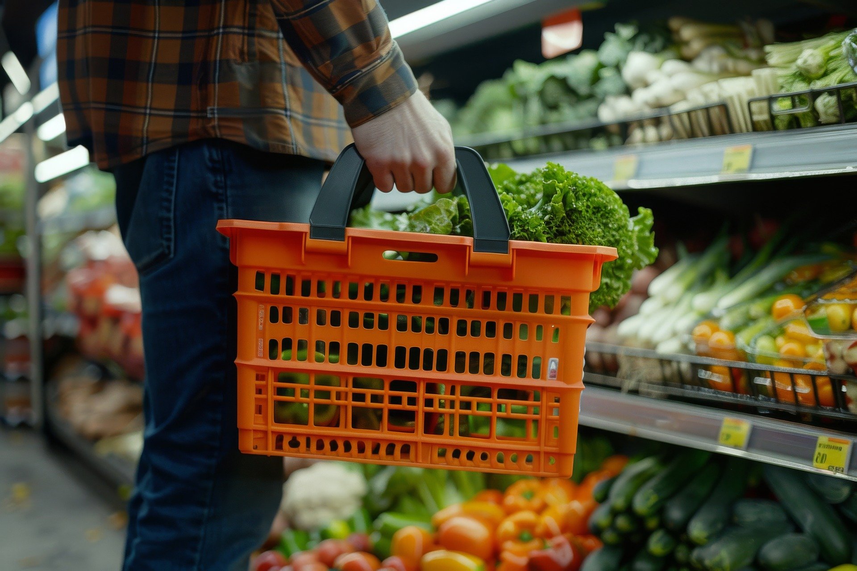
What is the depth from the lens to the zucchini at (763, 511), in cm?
141.2
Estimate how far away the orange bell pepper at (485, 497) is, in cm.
190.0
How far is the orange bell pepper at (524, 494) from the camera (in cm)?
180.6
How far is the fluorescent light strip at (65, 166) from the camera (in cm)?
353.9
